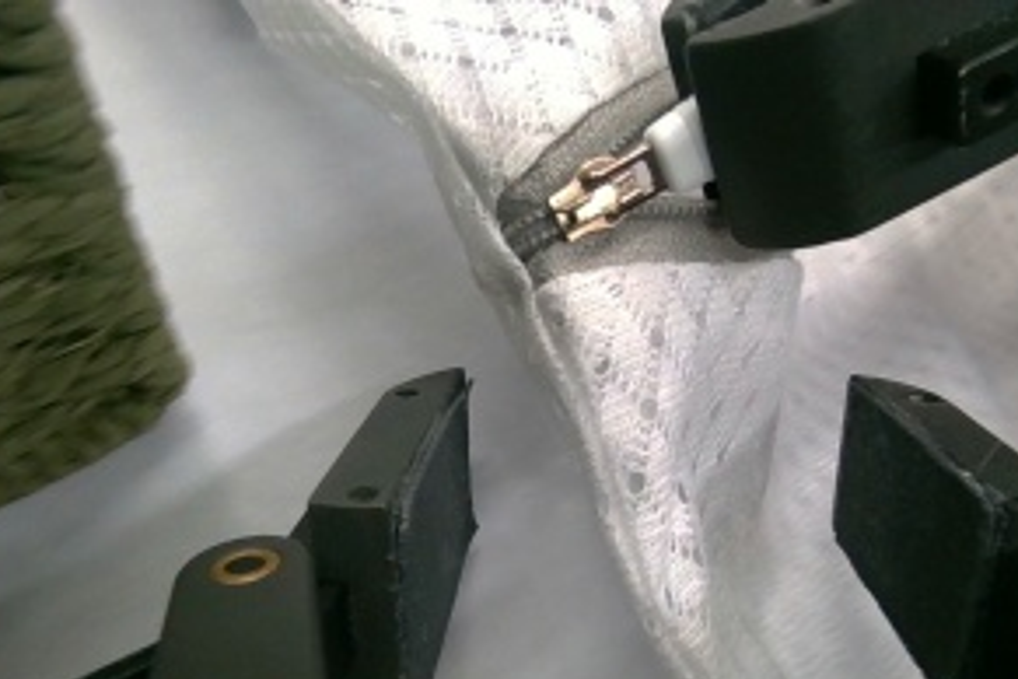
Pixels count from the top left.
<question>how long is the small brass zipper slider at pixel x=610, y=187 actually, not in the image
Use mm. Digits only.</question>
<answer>13</answer>
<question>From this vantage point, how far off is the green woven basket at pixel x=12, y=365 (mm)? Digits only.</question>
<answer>79</answer>
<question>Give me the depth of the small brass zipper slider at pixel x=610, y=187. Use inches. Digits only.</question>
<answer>3.3</answer>
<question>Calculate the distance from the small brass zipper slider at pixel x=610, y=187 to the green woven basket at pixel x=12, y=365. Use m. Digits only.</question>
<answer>0.066</answer>
